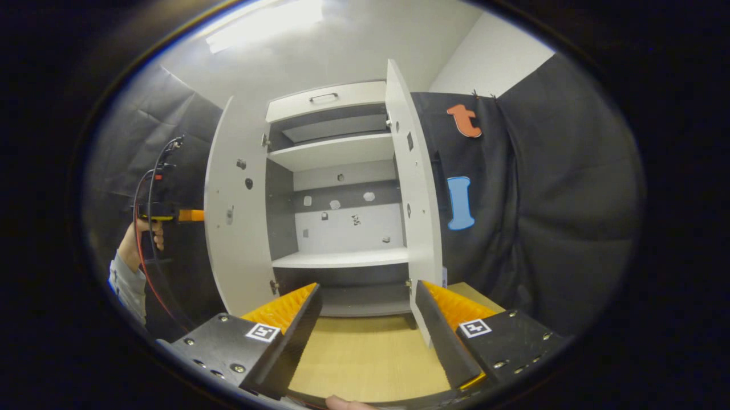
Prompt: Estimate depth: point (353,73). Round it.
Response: 142 centimeters.

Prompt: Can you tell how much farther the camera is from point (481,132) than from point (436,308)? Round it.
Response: 76 centimeters.

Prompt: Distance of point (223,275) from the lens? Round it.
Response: 32 centimeters.

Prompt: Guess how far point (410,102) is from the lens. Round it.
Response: 31 centimeters.

